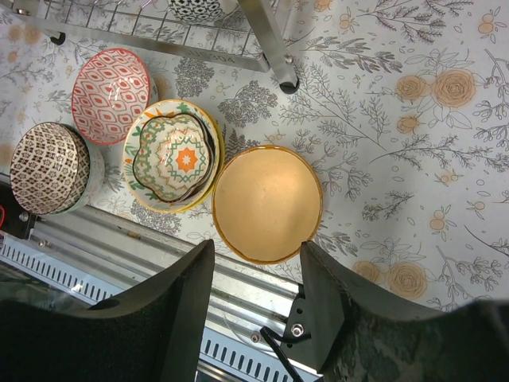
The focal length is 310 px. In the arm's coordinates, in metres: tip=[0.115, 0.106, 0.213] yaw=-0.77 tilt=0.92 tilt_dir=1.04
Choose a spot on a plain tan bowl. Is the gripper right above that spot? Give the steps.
Plain tan bowl: at (267, 196)
Spot straight below the gripper: (308, 214)
Error right in the image ≈ -0.051 m
Error up in the image ≈ 0.018 m
Image right, in the arm's axes = (cos(yaw), sin(yaw)) = (cos(-0.77), sin(-0.77)) = (0.718, -0.696)
Image up, in the arm's axes = (-sin(yaw), cos(yaw)) = (0.696, 0.718)
Move = error right × image right + error up × image up = -0.051 × (0.718, -0.696) + 0.018 × (0.696, 0.718) = (-0.024, 0.048) m
New position = tip + move = (0.115, 0.106) + (-0.024, 0.048) = (0.091, 0.154) m
Length of the move = √((-0.024)² + 0.048²) = 0.054 m
Lined up (within 0.02 m)? 0.054 ≥ 0.02, so no
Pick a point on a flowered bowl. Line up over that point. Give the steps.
Flowered bowl: at (114, 89)
Spot straight below the gripper: (308, 214)
Error right in the image ≈ -0.247 m
Error up in the image ≈ 0.155 m
Image right, in the arm's axes = (cos(yaw), sin(yaw)) = (cos(-0.77), sin(-0.77)) = (0.718, -0.696)
Image up, in the arm's axes = (-sin(yaw), cos(yaw)) = (0.696, 0.718)
Move = error right × image right + error up × image up = -0.247 × (0.718, -0.696) + 0.155 × (0.696, 0.718) = (-0.069, 0.283) m
New position = tip + move = (0.115, 0.106) + (-0.069, 0.283) = (0.046, 0.389) m
Length of the move = √((-0.069)² + 0.283²) = 0.291 m
Lined up before moving (within 0.02 m)? 0.291 ≥ 0.02, so no
